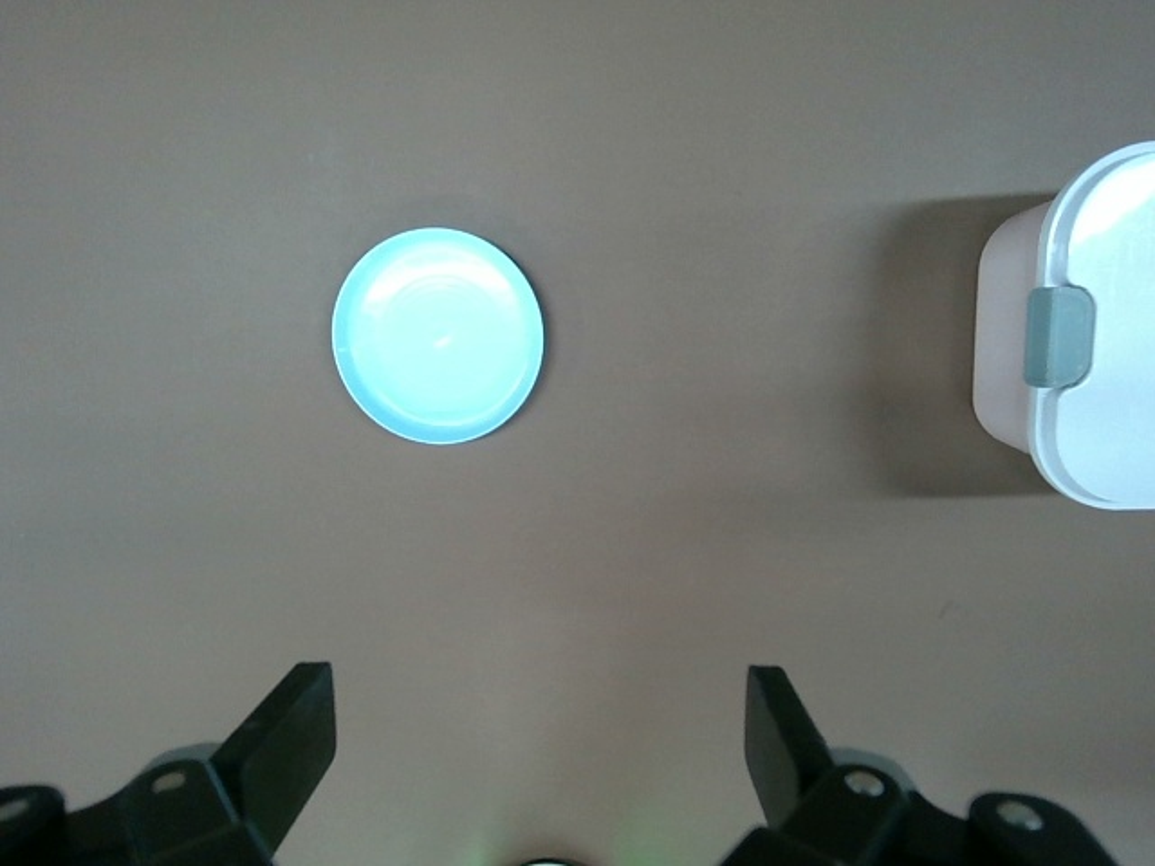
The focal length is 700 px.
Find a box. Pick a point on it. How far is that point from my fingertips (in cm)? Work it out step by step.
Where the fingertips would meet: pixel (539, 705), depth ~ 16.4 cm
Box: pixel (1081, 354), depth ~ 44.8 cm
Ahead = object depth - fingertip depth = 44.8 - 16.4 = 28.4 cm
Right of the fingertips ~ 33.3 cm
Down from the fingertips ~ -11.8 cm
Distance = sqrt(ahead**2 + right**2 + down**2) = sqrt(28.4**2 + 33.3**2 + (-11.8)**2) = 45.3 cm
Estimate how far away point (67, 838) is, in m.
0.099
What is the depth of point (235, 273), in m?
0.617
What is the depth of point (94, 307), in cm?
62.8
